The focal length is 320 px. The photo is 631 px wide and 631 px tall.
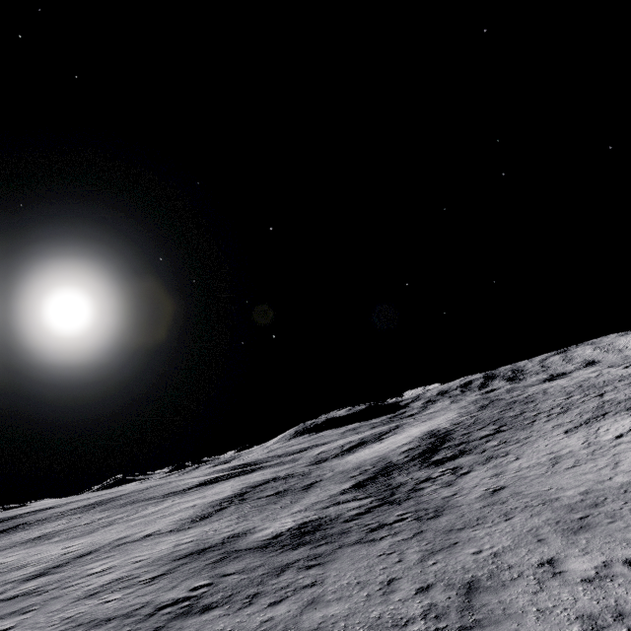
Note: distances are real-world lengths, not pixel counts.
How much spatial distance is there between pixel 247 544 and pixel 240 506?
10916 millimetres

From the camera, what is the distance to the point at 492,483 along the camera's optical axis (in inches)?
629

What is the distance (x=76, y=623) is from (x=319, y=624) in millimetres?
8709

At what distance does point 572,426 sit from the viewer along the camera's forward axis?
2261 centimetres

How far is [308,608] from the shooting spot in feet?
27.2

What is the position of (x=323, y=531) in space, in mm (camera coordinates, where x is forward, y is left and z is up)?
(14461, -384, -9919)

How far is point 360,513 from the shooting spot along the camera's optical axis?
16.4 meters

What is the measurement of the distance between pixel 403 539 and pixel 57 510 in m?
68.2

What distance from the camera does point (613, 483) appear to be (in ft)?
39.4

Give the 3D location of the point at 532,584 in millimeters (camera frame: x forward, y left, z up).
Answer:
(7355, -5068, -6264)

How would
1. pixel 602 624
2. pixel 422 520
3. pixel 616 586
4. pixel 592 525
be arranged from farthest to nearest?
pixel 422 520
pixel 592 525
pixel 616 586
pixel 602 624

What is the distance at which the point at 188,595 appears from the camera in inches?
415

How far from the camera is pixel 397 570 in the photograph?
369 inches

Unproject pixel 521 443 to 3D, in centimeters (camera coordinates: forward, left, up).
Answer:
(2227, -1451, -901)

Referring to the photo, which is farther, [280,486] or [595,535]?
[280,486]

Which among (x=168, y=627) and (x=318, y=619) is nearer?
(x=318, y=619)

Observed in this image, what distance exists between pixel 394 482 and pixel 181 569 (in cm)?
1350

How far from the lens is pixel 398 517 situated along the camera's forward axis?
14.4m

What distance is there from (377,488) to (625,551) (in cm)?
1475

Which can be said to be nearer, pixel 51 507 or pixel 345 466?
pixel 345 466

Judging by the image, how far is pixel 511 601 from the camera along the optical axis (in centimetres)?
693

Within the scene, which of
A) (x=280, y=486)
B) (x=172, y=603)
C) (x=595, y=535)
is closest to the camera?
(x=595, y=535)

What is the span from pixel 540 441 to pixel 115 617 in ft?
80.1
